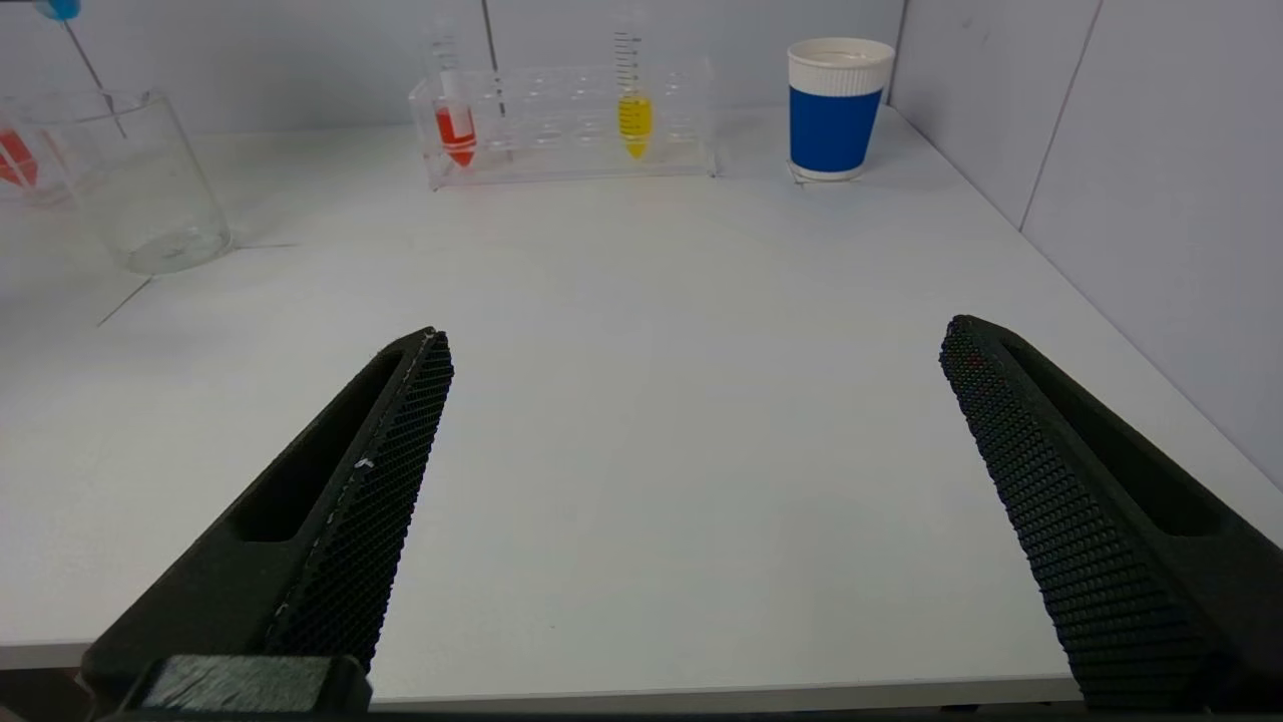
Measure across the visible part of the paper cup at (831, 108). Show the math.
Actual size ≈ 6.3 cm
Opposite edges: (790, 108), (877, 108)
Size in pixels = 877 - 790 = 87 px
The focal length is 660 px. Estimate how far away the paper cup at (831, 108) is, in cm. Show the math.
Depth = focal length · actual size / size in pixels = 660 · 6.3 / 87 = 47.8 cm
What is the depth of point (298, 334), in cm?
38.0
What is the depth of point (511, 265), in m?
0.432
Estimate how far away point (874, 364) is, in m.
0.337
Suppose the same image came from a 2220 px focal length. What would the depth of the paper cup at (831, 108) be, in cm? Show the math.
Depth = focal length · actual size / size in pixels = 2220 · 6.3 / 87 = 160.8 cm
